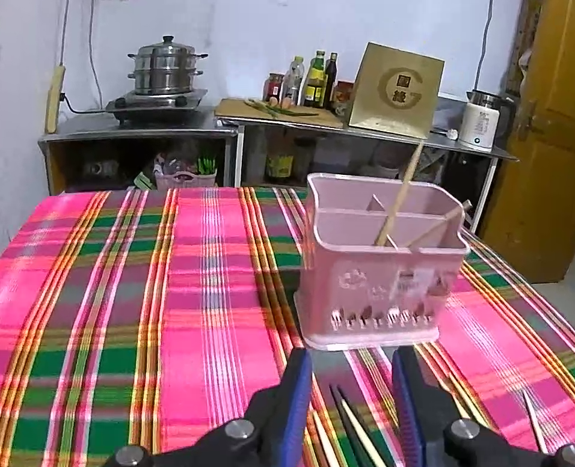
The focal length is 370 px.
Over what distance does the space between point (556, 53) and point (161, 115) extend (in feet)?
5.31

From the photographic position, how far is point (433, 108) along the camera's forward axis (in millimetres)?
1215

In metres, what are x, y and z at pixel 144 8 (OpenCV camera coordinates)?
(-0.675, -0.993, 1.335)

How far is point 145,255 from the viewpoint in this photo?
45.8 centimetres

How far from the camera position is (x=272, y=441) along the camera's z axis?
2.97 inches

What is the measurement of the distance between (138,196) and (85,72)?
1.11 meters

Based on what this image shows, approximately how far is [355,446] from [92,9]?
172.1 cm

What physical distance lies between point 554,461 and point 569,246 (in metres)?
2.31

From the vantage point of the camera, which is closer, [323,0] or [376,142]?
[323,0]

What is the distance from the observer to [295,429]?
0.268 feet

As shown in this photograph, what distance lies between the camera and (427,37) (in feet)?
4.88

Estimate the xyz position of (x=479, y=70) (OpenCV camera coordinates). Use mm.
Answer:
(928, -858, 1563)

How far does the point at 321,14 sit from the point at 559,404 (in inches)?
64.38

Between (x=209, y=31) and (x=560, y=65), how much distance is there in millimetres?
1558

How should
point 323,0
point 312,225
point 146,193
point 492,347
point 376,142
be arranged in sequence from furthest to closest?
point 376,142, point 323,0, point 146,193, point 492,347, point 312,225

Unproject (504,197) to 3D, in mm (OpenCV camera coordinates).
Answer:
(975, -181, 1467)

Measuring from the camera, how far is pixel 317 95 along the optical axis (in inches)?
60.81

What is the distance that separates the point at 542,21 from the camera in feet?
3.61

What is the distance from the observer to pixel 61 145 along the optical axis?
1.18 meters

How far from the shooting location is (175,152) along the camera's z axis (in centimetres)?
127.9

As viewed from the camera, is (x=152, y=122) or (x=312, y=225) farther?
(x=152, y=122)

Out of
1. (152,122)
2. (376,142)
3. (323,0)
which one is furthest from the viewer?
(376,142)

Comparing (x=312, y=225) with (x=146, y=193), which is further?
(x=146, y=193)
